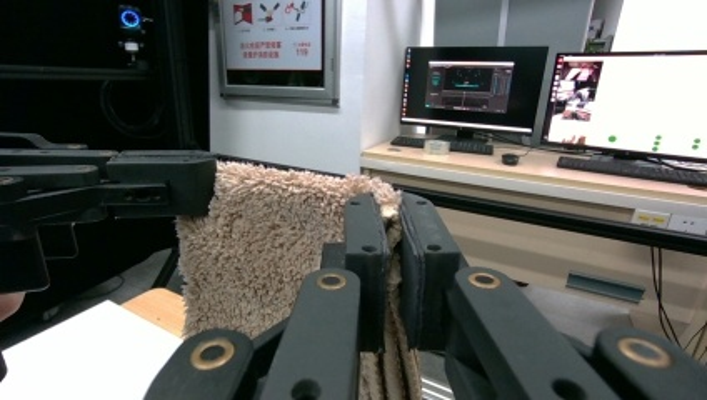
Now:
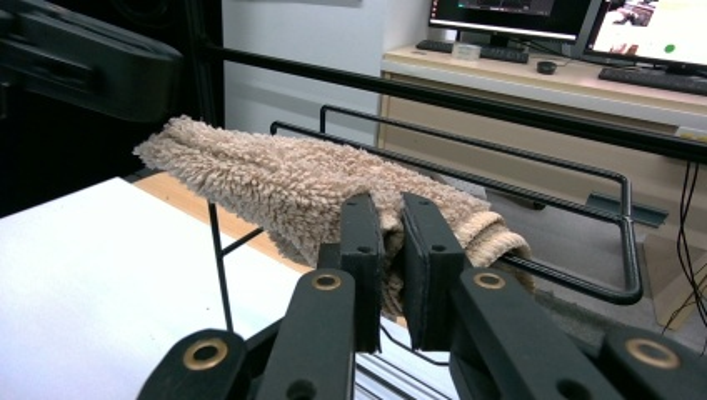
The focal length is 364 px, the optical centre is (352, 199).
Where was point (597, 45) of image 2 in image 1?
[551, 137]
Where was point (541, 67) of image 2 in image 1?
[505, 159]
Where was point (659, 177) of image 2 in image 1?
[628, 255]
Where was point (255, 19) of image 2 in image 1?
[242, 125]
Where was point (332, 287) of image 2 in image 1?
on the gripper
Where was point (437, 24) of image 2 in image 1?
[408, 121]
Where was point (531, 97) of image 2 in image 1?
[500, 187]
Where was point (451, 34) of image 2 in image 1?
[421, 129]
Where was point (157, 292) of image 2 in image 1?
out of view
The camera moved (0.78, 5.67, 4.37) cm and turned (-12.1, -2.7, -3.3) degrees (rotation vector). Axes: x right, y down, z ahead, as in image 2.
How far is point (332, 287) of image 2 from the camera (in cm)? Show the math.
In image 1: it moves with the camera, so can't triangulate
Estimated depth ≈ 5.8 cm
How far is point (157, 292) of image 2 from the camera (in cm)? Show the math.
In image 1: out of view, so can't triangulate
Estimated depth ≈ 44.5 cm
